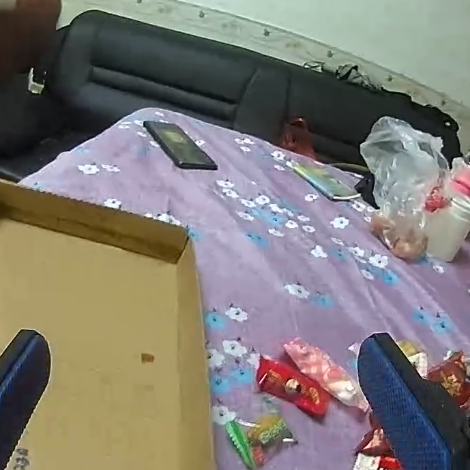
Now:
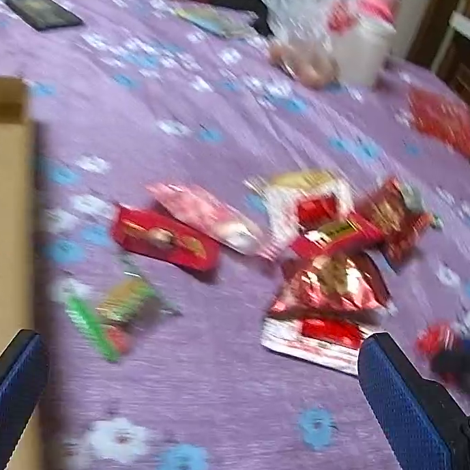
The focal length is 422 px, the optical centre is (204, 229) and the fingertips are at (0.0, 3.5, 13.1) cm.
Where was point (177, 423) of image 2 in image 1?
out of view
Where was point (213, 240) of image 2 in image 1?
[327, 392]
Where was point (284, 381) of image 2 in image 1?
out of view
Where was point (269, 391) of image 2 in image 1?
out of view
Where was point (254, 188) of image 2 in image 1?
[355, 352]
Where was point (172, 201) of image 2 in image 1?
[301, 358]
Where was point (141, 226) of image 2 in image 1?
[279, 375]
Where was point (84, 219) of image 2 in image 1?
[231, 360]
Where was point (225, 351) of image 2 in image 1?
out of view
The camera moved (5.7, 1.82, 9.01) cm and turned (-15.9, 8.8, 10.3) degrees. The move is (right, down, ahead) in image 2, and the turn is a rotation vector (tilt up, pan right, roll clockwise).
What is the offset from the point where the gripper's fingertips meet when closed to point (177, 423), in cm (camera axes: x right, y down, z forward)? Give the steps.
In image 1: out of view, so can't triangulate
Depth ≈ 18.0 cm
Right of the camera ≈ -1.3 cm
Down from the camera ≈ 9.0 cm
Offset = (right, down, depth) - fingertips = (-1.3, 9.0, 18.0) - (0.0, 3.5, 13.1) = (-1.3, 5.5, 4.9) cm
Between the fingers? no
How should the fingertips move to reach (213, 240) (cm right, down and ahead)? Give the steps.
In image 1: (327, 392)
Lens distortion: too large to triangulate
Depth ≈ 26.4 cm
Right of the camera = (x - centre x) · depth / focal length = (213 - 204) · 26.4 / 422 = 0.6 cm
Down from the camera = (y - centre y) · depth / focal length = (240 - 229) · 26.4 / 422 = 0.7 cm
Offset = (right, down, depth) - fingertips = (0.6, 0.7, 26.4) - (0.0, 3.5, 13.1) = (0.6, -2.8, 13.3) cm
Between the fingers? no
